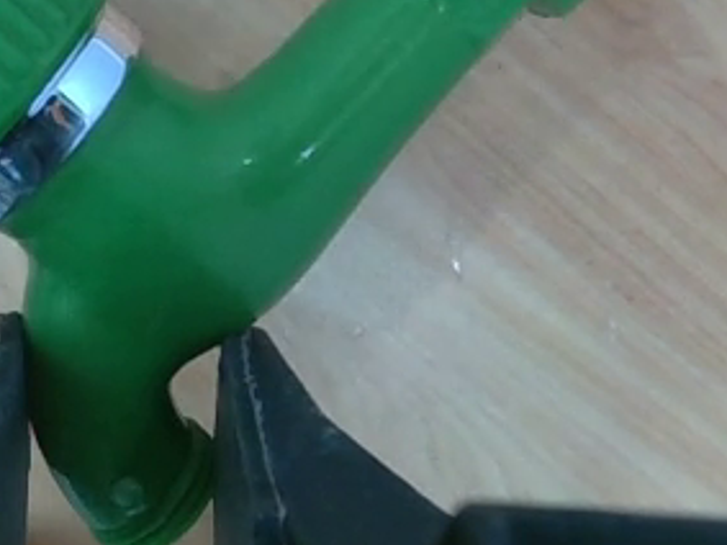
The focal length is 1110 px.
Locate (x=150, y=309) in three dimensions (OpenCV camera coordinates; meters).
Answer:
(-0.025, 0.004, 0.126)

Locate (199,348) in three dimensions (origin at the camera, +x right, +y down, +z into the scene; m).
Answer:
(-0.020, 0.009, 0.131)

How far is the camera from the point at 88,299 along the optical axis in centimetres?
12.4

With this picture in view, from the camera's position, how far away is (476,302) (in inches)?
7.11

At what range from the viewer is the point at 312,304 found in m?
0.17

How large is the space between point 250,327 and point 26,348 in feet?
0.09

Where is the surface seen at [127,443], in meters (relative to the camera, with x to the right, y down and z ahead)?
(-0.022, 0.016, 0.099)

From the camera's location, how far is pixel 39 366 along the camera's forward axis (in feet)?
0.42

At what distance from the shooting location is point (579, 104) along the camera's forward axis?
7.04 inches

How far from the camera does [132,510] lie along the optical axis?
0.277ft

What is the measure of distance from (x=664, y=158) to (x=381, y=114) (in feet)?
0.23

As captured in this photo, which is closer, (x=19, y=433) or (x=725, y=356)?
(x=19, y=433)

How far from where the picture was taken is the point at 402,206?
0.576ft

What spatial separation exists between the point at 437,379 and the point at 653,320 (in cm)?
3.5

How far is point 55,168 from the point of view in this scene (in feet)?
0.38

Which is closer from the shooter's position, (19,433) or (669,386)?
(19,433)

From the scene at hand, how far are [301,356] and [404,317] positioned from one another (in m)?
0.02

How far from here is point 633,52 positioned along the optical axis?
0.18m

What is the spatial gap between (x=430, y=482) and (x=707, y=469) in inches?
1.76
